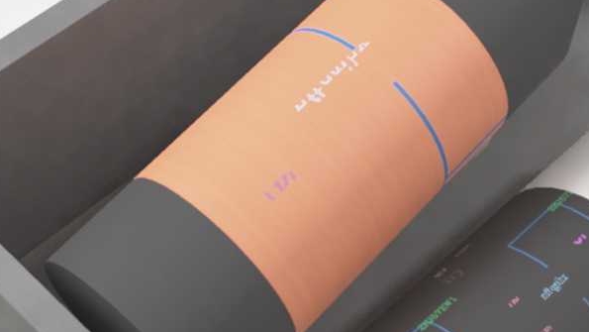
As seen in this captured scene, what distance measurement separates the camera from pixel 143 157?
0.597 m

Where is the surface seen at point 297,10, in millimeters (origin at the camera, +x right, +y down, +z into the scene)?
(1, -68, 617)

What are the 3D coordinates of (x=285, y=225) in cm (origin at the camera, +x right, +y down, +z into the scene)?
(-0.3, 1.9, 43.9)

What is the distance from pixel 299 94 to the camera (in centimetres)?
45.5

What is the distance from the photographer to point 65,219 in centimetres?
58.2

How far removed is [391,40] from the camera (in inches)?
18.23

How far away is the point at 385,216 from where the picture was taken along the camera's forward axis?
1.513 feet

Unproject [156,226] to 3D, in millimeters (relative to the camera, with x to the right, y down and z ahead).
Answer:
(-43, 19, 435)

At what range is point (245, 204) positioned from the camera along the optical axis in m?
0.437

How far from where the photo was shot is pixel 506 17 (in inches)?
18.71

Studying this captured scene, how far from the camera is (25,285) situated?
1.424 feet

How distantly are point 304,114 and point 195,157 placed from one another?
1.47 inches

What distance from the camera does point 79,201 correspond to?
581mm

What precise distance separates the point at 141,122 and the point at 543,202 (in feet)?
0.560
